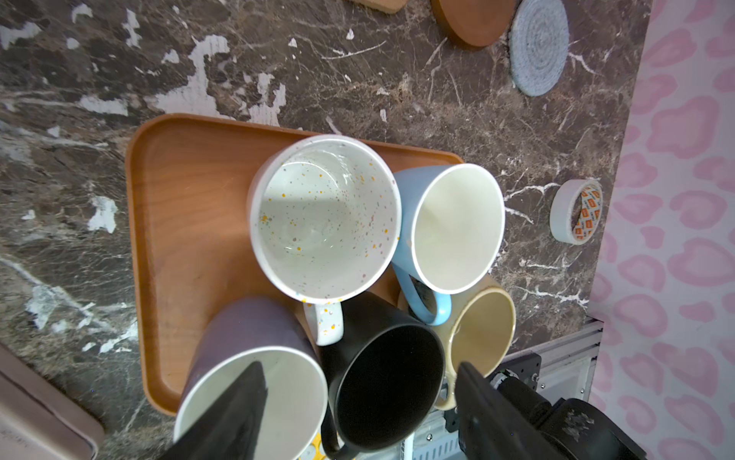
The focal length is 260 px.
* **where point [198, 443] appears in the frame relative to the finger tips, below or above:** below
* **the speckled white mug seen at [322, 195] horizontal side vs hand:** left
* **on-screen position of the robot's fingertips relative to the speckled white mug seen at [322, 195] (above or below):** below
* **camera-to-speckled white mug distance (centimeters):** 22.8
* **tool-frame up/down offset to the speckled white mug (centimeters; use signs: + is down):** -1.0
